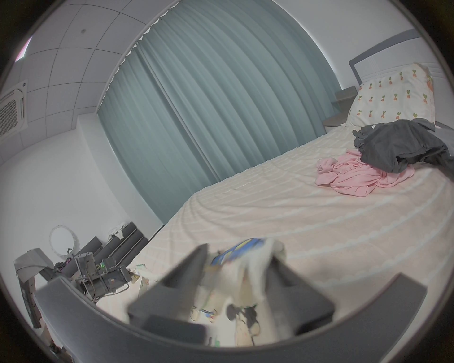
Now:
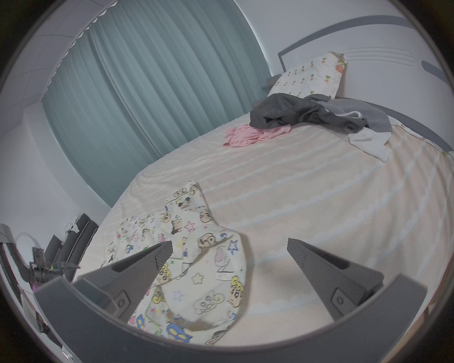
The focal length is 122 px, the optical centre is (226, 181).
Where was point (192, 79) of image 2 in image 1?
[255, 94]
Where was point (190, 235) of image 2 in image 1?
out of view
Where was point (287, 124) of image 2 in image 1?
[410, 165]
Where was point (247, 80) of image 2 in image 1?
[315, 94]
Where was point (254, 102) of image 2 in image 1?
[326, 120]
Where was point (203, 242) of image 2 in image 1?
out of view
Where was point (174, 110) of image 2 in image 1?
[235, 129]
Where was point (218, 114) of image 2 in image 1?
[283, 131]
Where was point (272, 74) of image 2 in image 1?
[343, 87]
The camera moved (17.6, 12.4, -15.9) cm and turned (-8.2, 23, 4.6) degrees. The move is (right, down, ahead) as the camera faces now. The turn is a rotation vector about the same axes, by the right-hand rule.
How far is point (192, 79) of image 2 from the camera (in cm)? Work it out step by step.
Match in image 1: (255, 94)
Lens distortion: too large to triangulate
Depth ≈ 105.6 cm
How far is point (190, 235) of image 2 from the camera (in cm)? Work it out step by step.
Match in image 1: out of view, so can't triangulate
Depth ≈ 24.9 cm
